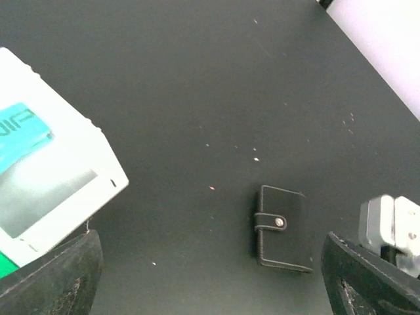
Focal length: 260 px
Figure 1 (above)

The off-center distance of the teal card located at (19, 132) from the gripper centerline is 0.22 m left.
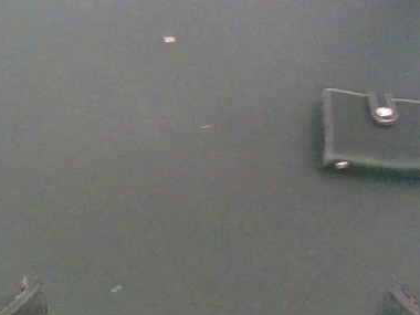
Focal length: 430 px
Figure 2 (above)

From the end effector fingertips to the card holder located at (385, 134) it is 0.34 m.
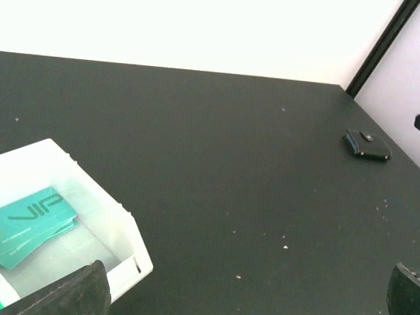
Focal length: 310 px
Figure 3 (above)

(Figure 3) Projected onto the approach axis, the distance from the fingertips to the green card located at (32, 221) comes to 0.20 m.
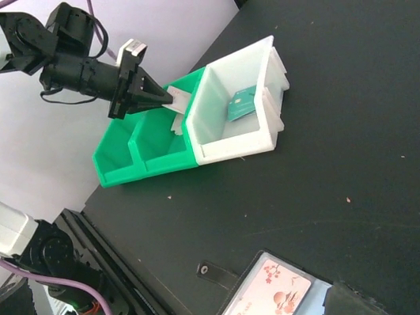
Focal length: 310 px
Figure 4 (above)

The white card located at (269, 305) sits 0.24 m from the gripper's fingertips.
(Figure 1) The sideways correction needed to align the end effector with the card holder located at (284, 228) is 0.09 m right.
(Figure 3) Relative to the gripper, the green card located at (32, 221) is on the left.
